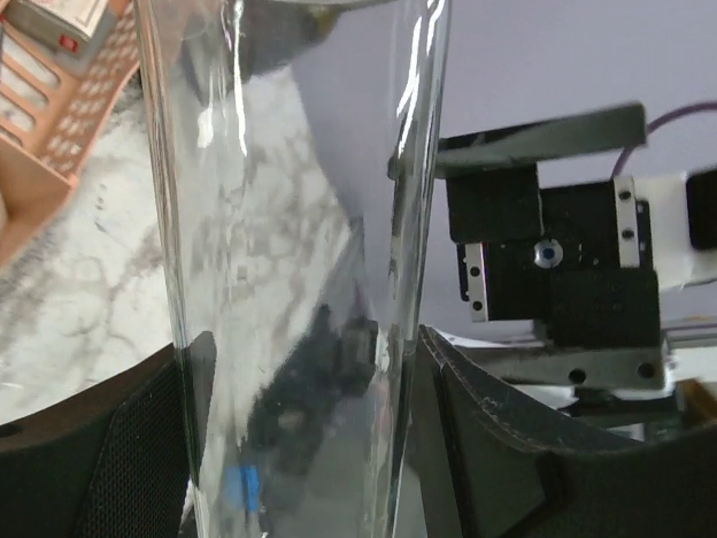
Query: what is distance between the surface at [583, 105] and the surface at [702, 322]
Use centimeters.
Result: I get 37.0 cm.
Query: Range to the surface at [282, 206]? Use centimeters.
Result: Somewhere near 8.8 cm.
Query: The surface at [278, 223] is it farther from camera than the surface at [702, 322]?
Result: No.
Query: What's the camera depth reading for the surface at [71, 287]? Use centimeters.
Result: About 38.0 cm.
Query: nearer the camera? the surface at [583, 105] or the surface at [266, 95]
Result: The surface at [266, 95], by the look of it.
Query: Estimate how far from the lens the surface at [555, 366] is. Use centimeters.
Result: Estimated at 24.5 cm.
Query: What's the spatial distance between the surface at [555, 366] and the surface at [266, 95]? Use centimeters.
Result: roughly 21.1 cm
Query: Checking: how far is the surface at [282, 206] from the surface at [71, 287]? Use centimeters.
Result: About 36.3 cm apart.
